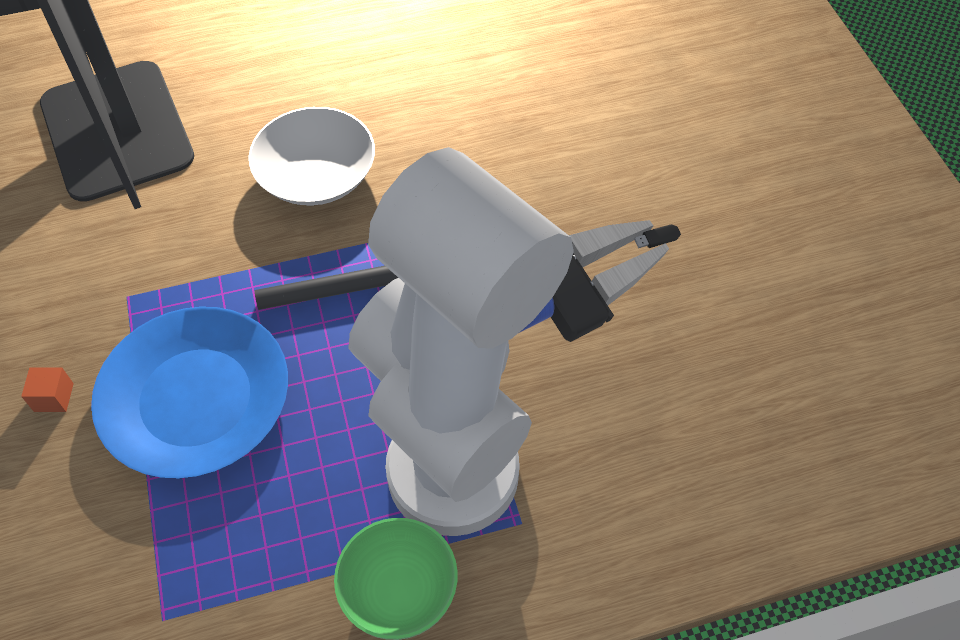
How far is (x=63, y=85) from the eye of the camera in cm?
141.2

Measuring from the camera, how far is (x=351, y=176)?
4.344 ft

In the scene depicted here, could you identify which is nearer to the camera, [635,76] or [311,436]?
[311,436]

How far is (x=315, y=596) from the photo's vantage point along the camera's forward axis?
1.033m

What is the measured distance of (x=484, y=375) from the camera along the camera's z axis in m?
0.867

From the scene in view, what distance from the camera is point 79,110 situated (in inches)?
54.57

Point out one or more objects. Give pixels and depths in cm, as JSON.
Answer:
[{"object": "bowl", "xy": [312, 155], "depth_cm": 134.9}]

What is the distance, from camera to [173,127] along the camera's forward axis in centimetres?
136.9

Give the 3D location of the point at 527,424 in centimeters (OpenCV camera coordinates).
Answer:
(4.7, 10.2, 98.2)

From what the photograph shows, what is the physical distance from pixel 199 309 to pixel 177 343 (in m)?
0.047

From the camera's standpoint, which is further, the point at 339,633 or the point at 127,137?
the point at 127,137

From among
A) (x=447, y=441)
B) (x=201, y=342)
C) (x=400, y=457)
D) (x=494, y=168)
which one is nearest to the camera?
(x=447, y=441)

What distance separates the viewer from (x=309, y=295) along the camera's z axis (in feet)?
3.971

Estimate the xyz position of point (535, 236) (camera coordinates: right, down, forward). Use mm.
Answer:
(40, -61, 728)

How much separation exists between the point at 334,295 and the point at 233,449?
0.754 ft

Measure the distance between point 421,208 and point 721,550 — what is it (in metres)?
0.540

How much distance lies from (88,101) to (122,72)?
18.54 inches

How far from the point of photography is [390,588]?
1033mm
